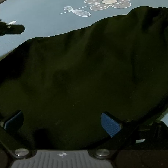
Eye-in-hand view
distance from camera to the spot at <53, 17> (metres)?
0.383 m.
Compute the depth of the bed sheet at <34, 8> in camera coordinates. Use metres.
0.470 m.
Which is the more faraway one, the spot at <136, 42> or the spot at <108, 10>?
The spot at <108, 10>.
What's the as-the-crow-flies distance from the black garment at <85, 72> to the bed sheet at <34, 8> (metres)?
0.432 m.
Judging from the image, how far is the spot at <84, 73> from the spot at <25, 98> (metres)?
0.108 m.
